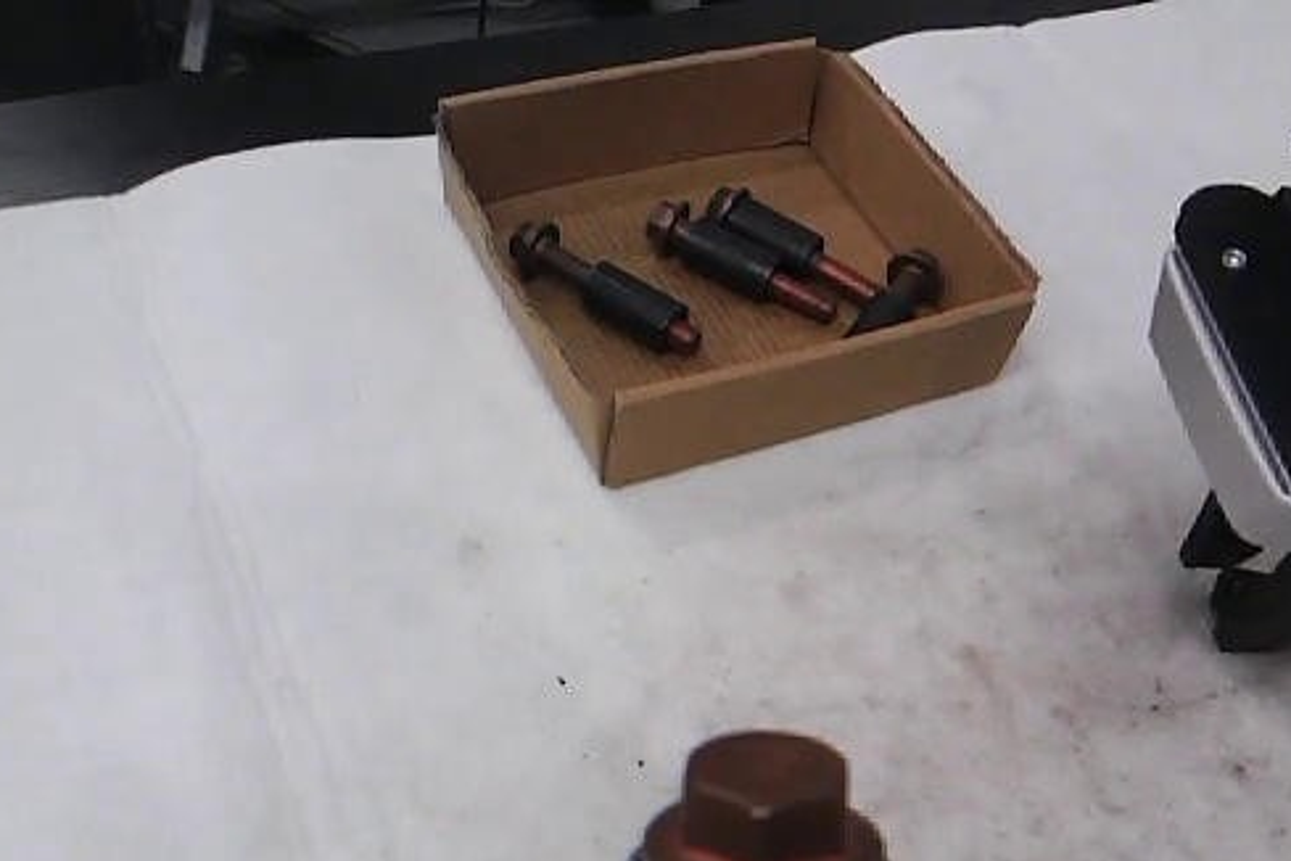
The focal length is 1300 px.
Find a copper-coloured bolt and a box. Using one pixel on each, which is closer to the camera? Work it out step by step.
Copper-coloured bolt: at (761, 825), depth ≈ 10.2 cm
Box: at (811, 386), depth ≈ 40.8 cm
Comparison: 10.2 < 40.8
Closer to the camera: copper-coloured bolt
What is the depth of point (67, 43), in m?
1.460
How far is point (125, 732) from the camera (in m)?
0.335
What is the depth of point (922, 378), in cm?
43.2
